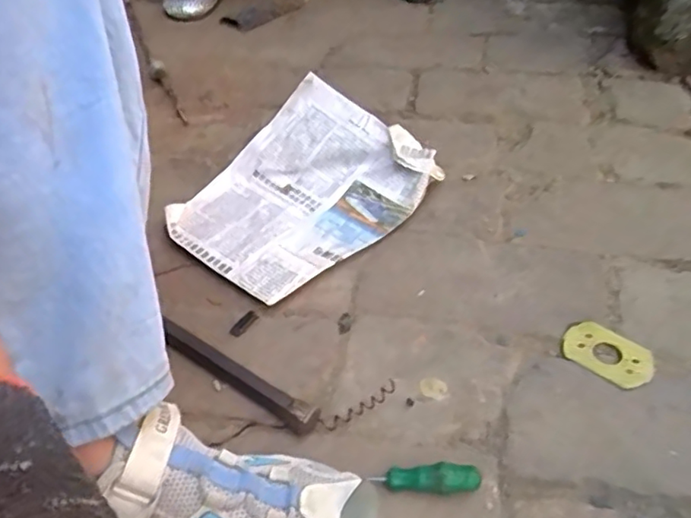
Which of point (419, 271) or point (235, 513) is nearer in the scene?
point (235, 513)

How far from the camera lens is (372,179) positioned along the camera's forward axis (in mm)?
685

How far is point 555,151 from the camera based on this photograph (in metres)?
0.72

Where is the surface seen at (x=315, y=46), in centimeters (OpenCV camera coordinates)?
(-4.8, -34.5, 96.5)

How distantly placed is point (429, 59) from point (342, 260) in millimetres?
433

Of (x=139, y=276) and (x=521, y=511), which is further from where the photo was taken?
(x=521, y=511)

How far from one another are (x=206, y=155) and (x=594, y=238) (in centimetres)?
48.2

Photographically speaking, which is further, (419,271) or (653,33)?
(653,33)

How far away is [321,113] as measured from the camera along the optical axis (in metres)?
0.71

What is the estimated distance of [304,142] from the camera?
0.70 metres

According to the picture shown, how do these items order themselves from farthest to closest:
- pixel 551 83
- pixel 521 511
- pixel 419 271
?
pixel 551 83 → pixel 419 271 → pixel 521 511

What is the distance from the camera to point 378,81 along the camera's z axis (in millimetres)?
903

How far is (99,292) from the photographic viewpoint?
34.8cm

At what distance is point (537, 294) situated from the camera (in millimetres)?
563

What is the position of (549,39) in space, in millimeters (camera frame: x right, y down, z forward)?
(334, -358, 969)

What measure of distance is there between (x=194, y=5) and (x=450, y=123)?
0.56 meters

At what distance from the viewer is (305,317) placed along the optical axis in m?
0.57

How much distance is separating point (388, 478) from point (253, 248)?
0.28m

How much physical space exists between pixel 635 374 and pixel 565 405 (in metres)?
0.07

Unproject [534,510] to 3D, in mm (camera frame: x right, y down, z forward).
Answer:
(139, 186, 438)

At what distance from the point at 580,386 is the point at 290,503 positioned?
0.863ft

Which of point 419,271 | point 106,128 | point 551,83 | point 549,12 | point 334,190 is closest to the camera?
point 106,128

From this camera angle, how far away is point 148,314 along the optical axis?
1.225 feet
